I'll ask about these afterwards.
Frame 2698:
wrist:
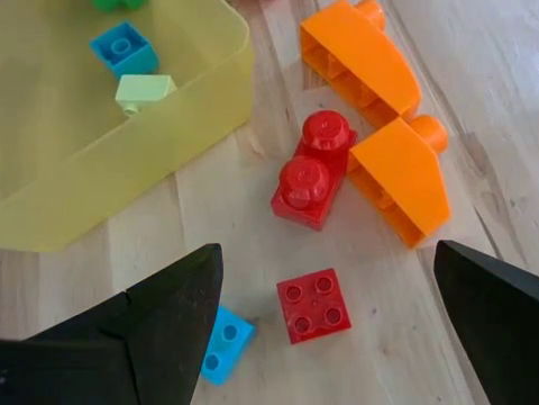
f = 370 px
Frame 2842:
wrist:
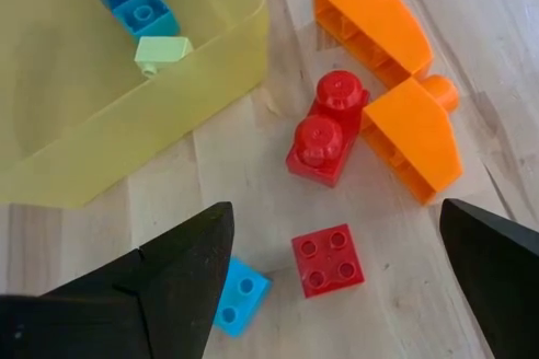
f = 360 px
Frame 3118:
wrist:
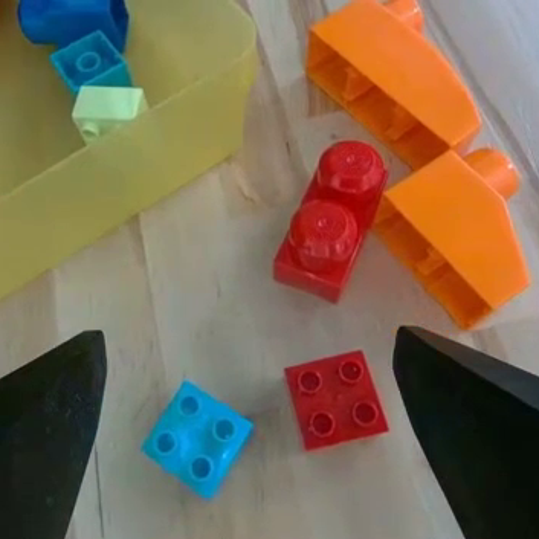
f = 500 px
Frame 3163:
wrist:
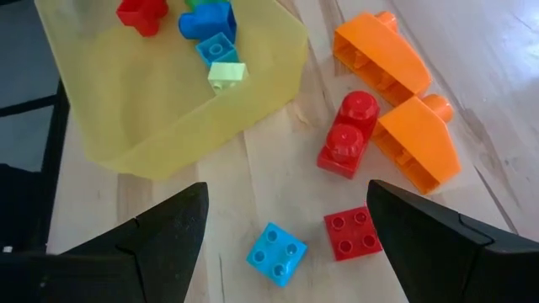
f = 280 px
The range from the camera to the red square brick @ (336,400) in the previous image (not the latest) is 18.6 cm.
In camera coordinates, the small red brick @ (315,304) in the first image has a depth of 18.6 cm.
